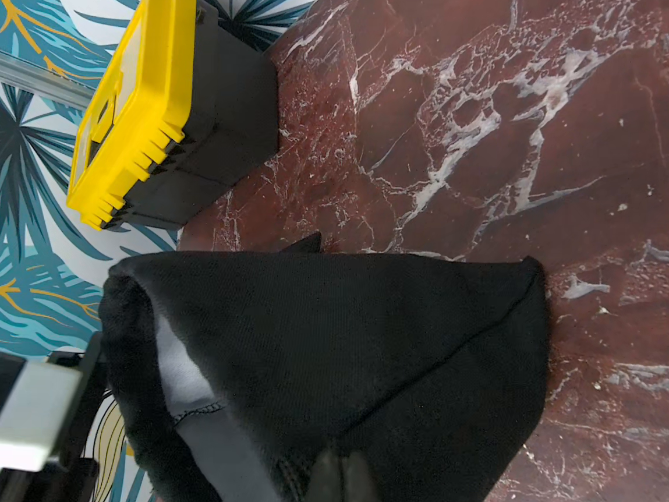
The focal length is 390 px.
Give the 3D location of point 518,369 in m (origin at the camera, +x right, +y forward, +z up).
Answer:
(0.105, 0.222, -0.063)

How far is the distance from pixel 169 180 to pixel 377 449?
504 millimetres

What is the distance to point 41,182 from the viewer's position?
2.208 feet

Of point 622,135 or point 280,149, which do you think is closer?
point 622,135

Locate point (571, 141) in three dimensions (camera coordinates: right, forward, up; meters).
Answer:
(0.160, 0.262, 0.069)

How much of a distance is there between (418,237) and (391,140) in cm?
10.1

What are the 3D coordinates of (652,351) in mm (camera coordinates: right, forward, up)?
(177, 215, -52)

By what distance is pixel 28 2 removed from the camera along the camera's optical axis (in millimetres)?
560

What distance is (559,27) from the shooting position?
0.917 feet

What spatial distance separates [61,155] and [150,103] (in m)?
0.41

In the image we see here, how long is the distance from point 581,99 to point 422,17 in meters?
0.18

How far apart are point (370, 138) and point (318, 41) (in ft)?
0.60

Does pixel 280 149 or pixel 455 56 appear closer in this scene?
pixel 455 56

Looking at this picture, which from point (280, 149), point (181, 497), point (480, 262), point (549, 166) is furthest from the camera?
point (280, 149)

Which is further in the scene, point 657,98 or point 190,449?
point 657,98

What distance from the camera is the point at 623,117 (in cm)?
24.2

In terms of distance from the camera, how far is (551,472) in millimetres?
242

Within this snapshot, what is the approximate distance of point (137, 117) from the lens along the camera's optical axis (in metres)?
0.43

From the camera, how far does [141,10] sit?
455 millimetres

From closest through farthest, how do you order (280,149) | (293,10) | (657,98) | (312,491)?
(312,491)
(657,98)
(280,149)
(293,10)

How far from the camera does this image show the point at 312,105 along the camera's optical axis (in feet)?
1.61

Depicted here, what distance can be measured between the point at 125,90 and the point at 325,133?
23.7cm

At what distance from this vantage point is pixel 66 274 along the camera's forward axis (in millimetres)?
675
